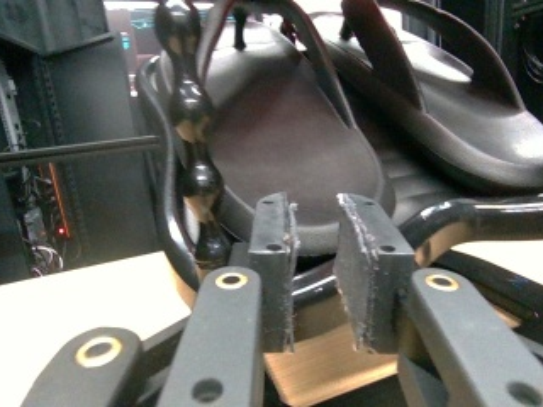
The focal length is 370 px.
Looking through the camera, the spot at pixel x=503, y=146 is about 9 in away.
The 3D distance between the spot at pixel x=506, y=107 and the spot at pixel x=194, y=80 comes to 9 in.
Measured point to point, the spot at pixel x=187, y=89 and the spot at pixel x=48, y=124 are 73 in apart.
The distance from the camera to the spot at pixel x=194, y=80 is 5 in.
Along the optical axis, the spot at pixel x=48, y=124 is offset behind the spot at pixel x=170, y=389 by 64 in.
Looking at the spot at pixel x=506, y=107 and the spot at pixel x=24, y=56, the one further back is the spot at pixel x=24, y=56.
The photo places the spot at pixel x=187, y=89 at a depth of 5 in.
